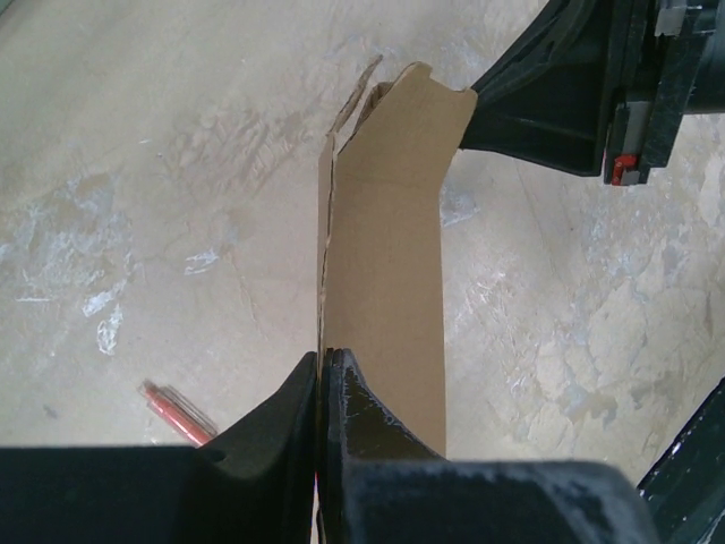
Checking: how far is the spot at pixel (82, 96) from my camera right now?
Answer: That's 304 mm.
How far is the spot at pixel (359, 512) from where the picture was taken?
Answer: Approximately 31 mm.
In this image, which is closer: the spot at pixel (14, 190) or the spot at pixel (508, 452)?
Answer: The spot at pixel (14, 190) is closer to the camera.
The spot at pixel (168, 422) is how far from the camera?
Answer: That's 320 mm.
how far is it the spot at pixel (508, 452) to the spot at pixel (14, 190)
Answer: My estimate is 378 mm.
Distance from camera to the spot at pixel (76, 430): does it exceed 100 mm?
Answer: yes
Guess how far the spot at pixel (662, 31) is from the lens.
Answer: Roughly 148 mm from the viewpoint.
